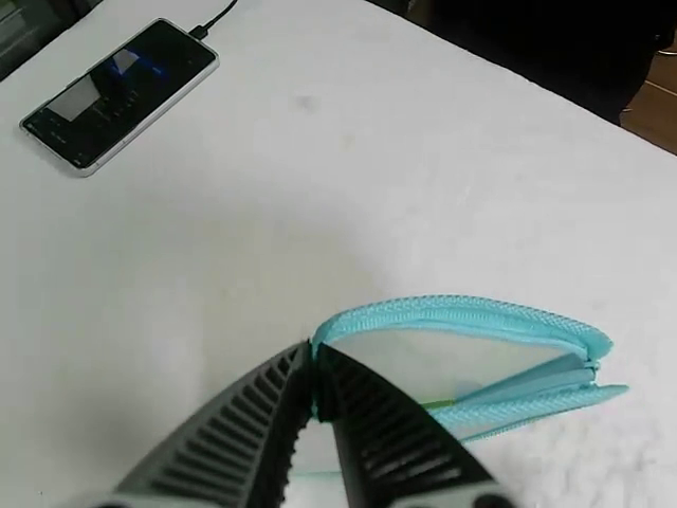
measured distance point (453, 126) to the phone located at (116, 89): 281 millimetres
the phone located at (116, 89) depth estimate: 399 millimetres
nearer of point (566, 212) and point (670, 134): point (566, 212)
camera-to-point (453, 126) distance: 395 millimetres
